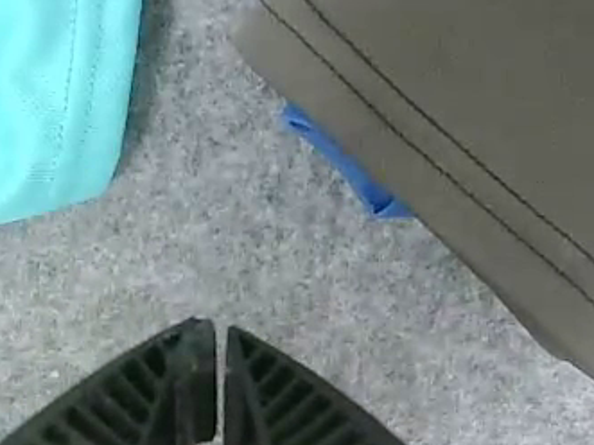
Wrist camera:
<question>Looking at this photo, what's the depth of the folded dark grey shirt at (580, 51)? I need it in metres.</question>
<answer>I'd estimate 0.179m.</answer>
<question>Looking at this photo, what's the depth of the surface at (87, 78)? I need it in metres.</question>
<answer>About 0.205m.</answer>
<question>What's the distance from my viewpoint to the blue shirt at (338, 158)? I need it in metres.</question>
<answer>Roughly 0.194m from the viewpoint.</answer>
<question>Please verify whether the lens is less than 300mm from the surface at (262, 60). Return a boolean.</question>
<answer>True</answer>
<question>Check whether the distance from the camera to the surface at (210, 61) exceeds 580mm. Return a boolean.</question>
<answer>False</answer>
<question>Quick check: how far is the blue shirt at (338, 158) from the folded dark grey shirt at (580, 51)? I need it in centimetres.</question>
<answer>Around 5.9cm.</answer>
